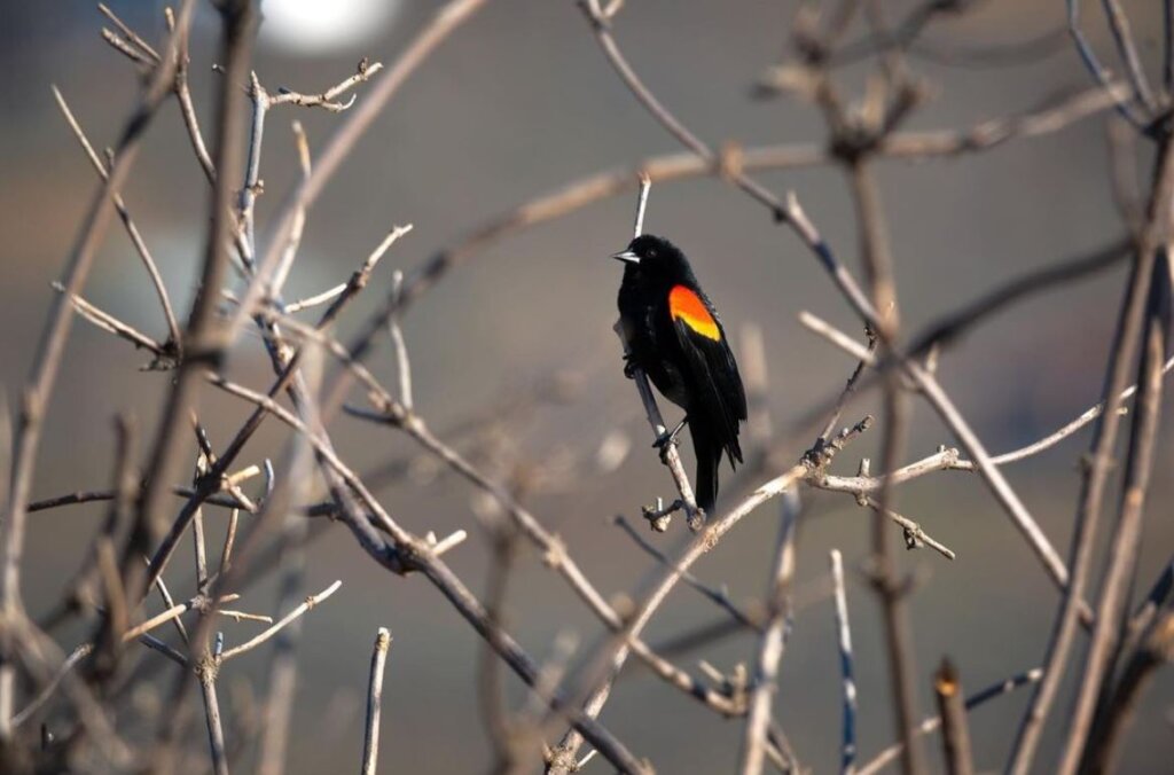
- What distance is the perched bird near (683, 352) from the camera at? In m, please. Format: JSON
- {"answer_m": 1.43}
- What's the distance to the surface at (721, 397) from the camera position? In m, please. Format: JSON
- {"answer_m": 1.41}
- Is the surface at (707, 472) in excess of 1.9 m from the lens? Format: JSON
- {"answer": false}
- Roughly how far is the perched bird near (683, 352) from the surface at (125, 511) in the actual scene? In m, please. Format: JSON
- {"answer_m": 0.75}
